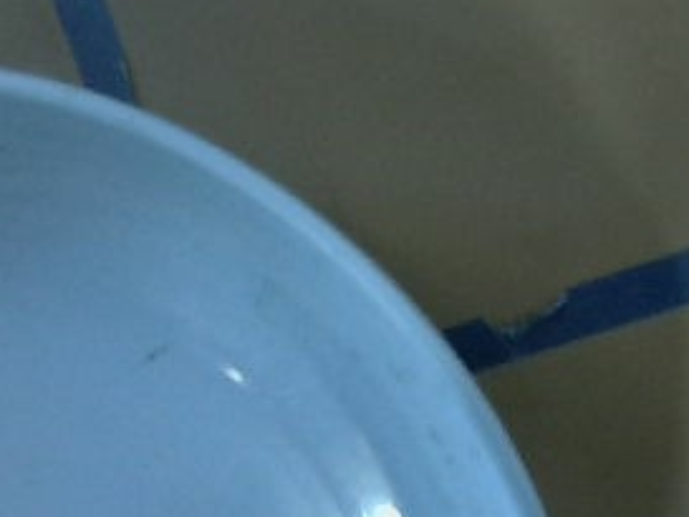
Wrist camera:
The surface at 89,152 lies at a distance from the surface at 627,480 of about 11.3 centimeters.
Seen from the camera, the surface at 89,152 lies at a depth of 20.7 centimeters.
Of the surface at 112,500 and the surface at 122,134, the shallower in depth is the surface at 122,134.
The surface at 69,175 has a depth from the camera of 21.2 centimeters.
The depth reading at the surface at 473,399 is 19.8 centimeters.
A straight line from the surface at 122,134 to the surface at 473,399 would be 7.4 centimeters long.
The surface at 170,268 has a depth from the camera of 21.8 centimeters.
